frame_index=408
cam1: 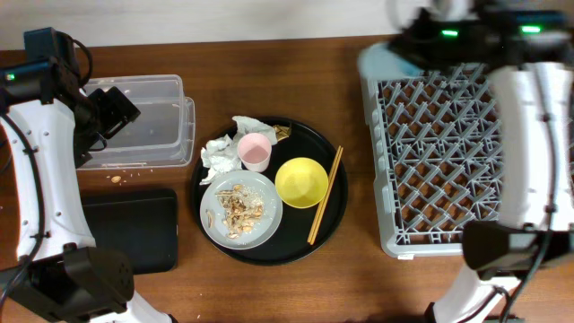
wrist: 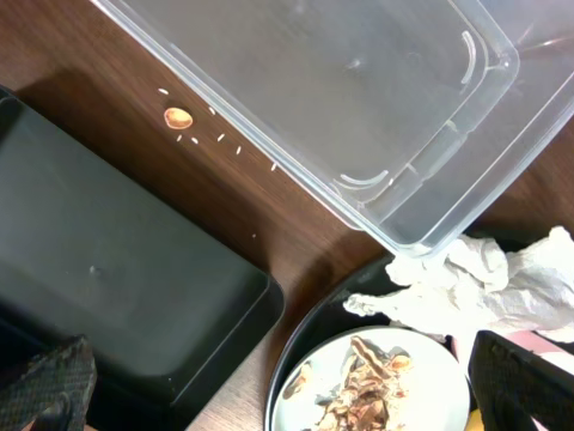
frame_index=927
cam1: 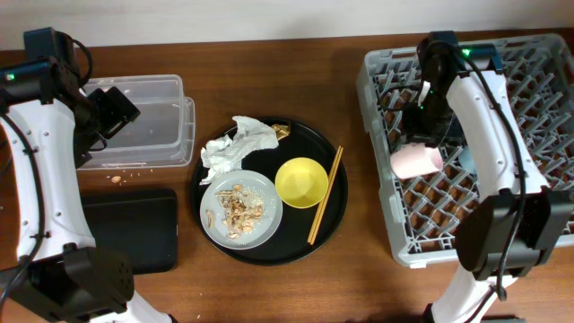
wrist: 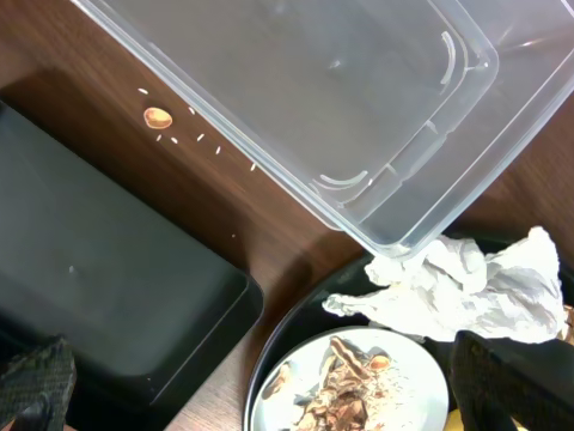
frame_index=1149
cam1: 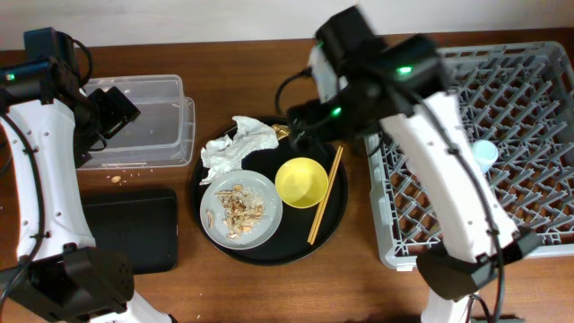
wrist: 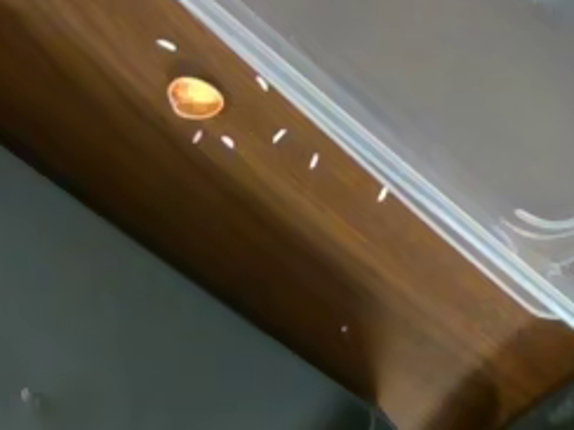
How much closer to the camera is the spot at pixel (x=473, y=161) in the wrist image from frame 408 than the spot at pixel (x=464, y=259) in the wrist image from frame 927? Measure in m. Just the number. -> 0.055
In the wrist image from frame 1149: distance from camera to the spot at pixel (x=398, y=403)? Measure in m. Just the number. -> 0.327
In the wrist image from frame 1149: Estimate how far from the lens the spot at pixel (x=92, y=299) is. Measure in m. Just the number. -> 0.326
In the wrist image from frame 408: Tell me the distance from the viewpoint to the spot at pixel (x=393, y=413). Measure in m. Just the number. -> 0.358
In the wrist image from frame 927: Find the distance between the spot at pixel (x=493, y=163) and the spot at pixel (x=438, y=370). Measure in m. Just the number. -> 0.211
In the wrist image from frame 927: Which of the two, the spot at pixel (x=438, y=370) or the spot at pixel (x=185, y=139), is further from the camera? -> spot at pixel (x=438, y=370)
